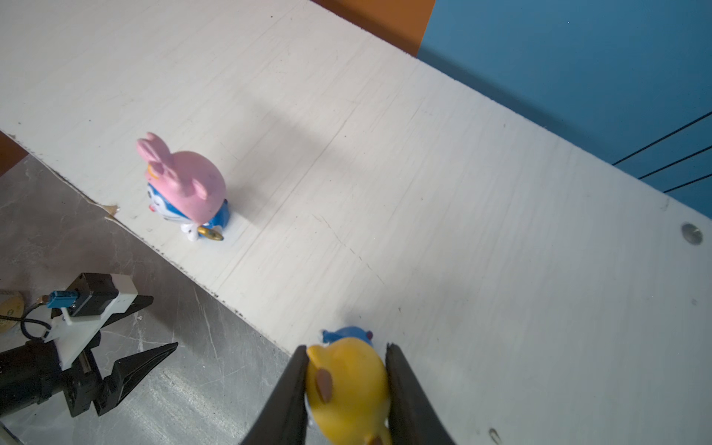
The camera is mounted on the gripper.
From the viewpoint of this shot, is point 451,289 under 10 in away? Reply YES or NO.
YES
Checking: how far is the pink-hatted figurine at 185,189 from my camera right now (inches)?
roughly 3.6 in
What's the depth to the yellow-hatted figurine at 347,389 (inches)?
roughly 2.9 in
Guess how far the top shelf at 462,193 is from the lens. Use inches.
roughly 5.9 in
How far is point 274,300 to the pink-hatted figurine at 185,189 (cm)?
roughly 6.1 cm
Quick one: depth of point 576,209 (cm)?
roughly 15.4 cm
